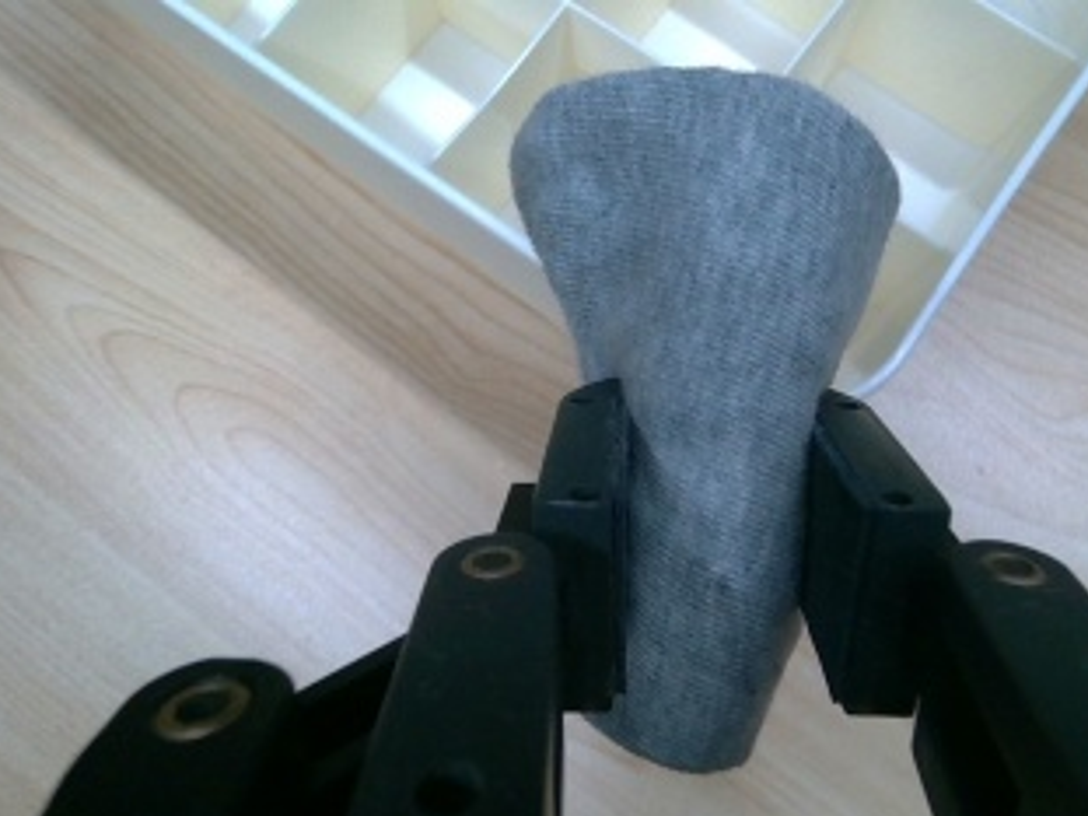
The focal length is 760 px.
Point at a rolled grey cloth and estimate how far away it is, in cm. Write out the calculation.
Pixel: (701, 404)
Endpoints: (689, 73), (776, 679)
Size in pixels = sqrt((776 - 689)^2 + (679 - 73)^2) = 612 px
Physical size: about 7.2 cm
Depth = focal length * physical size / size in pixels = 760 * 7.2 / 612 = 8.9 cm
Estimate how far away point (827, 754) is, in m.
0.208
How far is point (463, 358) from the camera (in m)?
0.229
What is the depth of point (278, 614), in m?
0.216
